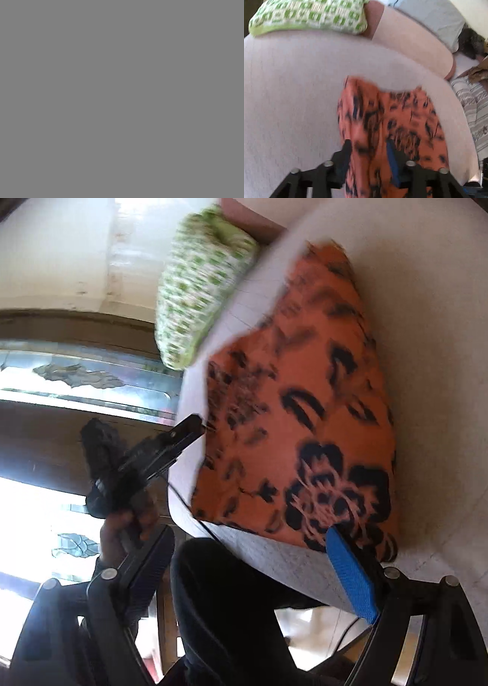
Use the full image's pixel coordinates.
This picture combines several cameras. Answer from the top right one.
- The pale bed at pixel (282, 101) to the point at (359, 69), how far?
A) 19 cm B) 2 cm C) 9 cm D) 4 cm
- A
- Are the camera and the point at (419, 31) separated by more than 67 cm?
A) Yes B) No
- B
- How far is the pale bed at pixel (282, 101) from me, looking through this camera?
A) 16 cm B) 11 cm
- A
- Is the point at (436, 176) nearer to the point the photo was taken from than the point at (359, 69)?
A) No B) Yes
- B
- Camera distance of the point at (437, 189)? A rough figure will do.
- 5 cm.
